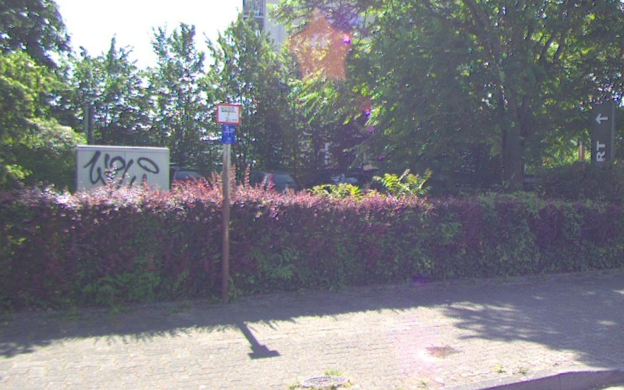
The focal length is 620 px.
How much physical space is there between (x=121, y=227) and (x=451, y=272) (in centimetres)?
423

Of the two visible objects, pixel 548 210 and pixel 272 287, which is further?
pixel 548 210

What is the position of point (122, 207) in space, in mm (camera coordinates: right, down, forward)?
(-1853, 116, 6427)

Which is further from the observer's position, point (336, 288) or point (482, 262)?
point (482, 262)

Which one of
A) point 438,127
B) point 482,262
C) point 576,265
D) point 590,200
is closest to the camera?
point 482,262

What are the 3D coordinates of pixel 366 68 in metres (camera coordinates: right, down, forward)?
(1.32, -2.93, 14.81)

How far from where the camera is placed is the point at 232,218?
6.92m

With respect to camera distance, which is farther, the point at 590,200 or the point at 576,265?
the point at 590,200

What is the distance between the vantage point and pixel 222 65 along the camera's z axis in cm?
2784

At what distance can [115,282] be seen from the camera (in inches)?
255

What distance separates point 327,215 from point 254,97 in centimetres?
2247

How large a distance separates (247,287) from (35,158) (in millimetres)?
6353

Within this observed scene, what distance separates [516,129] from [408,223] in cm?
875

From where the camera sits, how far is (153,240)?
6.55 meters

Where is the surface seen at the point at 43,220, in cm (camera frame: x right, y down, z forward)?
(-248, 22, 618)

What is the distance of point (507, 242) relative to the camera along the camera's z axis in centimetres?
849

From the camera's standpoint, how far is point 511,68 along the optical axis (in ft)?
38.1

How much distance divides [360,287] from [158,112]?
2264 centimetres

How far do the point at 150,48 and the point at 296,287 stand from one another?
79.9ft

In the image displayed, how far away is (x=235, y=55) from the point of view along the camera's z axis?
28.7 m

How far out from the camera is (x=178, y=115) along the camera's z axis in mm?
30076

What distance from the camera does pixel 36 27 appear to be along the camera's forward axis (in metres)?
20.6

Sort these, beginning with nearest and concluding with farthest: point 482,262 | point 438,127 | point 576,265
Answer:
point 482,262, point 576,265, point 438,127
